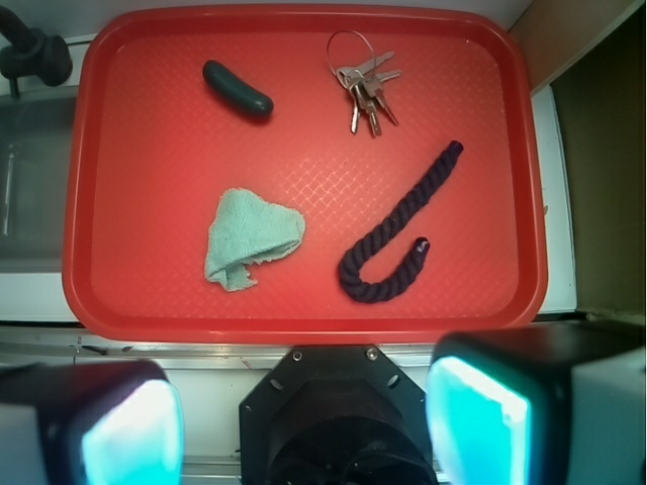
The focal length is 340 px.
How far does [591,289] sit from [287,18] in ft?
1.281

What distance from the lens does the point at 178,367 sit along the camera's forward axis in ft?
0.959

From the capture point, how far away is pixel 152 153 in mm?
309

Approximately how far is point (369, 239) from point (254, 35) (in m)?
0.231

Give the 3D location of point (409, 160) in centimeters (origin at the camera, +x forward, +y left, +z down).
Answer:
(31.1, -9.6, -8.2)

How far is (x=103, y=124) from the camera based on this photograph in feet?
1.017

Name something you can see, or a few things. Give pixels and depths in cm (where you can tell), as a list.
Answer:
- cloth [251,238]: 28.4 cm
- rope [399,227]
- keys [366,86]: 31.1 cm
- pickle [237,89]: 29.6 cm

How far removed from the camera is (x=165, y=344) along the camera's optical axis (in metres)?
0.293

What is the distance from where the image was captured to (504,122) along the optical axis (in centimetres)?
31.7

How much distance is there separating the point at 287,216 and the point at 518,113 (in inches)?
9.58

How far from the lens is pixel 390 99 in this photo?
0.316 m

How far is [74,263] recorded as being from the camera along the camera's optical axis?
281mm

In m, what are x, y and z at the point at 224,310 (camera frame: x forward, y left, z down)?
(0.296, 0.073, 0.056)

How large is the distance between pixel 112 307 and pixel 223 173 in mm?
158

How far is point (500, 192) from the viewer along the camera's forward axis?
31.0cm
